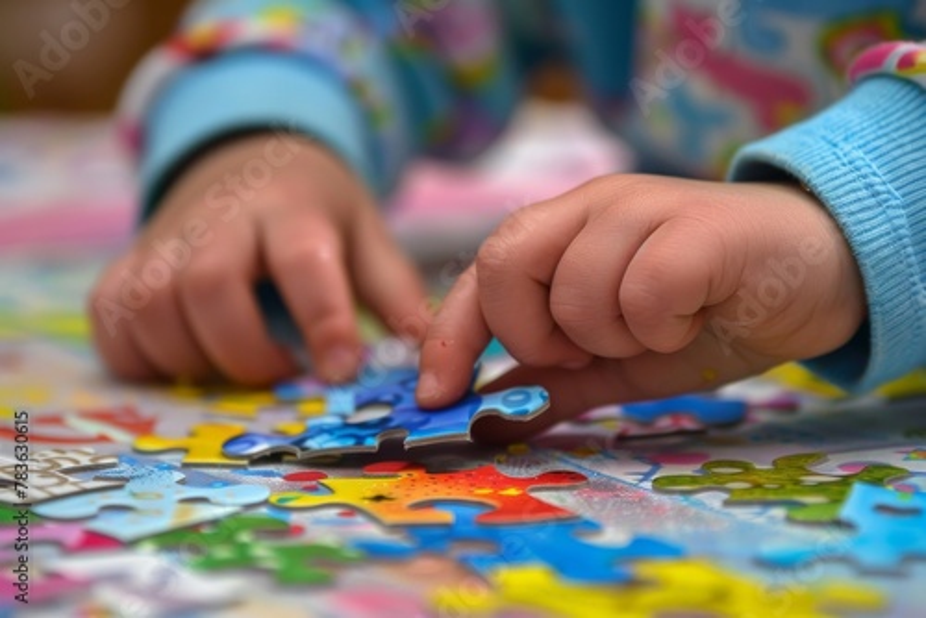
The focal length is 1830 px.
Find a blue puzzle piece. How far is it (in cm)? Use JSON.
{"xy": [525, 544], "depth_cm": 33.8}
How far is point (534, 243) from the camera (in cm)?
38.9
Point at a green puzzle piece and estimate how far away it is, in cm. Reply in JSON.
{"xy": [780, 483], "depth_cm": 36.9}
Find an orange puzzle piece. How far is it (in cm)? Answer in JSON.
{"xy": [423, 489], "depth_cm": 36.9}
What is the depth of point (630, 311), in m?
0.375
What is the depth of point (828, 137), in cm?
41.5
